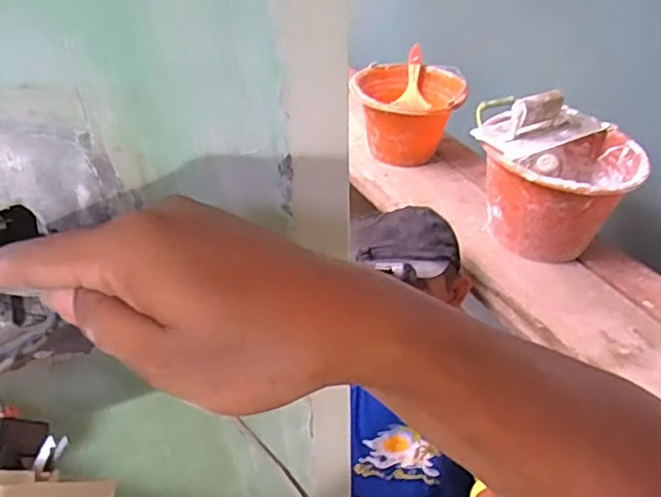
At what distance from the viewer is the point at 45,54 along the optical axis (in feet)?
0.69

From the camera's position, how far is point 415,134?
1.25m

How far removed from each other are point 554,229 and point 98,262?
95.4 centimetres

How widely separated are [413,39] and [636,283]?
1356mm

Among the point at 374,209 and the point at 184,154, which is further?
the point at 374,209

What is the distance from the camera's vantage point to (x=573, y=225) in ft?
3.38

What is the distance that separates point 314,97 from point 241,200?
0.06 meters

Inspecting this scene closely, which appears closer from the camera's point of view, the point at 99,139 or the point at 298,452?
the point at 99,139

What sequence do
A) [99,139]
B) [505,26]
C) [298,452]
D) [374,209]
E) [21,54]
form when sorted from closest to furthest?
[21,54]
[99,139]
[298,452]
[374,209]
[505,26]

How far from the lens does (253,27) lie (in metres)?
0.24

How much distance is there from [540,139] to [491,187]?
118 millimetres

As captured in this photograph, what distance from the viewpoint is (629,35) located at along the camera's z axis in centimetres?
140.8

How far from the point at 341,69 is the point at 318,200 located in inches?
2.69

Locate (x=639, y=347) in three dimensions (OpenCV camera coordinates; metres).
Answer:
(0.490, 0.157, 0.952)

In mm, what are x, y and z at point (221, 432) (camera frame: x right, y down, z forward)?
(-71, 119, 389)

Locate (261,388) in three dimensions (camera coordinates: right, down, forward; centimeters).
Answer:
(-2.4, 4.8, 20.8)

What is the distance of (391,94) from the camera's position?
142.2 cm

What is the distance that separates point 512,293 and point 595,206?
7.78 inches

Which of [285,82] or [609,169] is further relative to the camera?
[609,169]

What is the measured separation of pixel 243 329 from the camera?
20.3cm

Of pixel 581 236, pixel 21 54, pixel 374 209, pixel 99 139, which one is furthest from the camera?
pixel 374 209

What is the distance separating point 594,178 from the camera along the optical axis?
1149mm

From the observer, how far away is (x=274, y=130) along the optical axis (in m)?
0.27
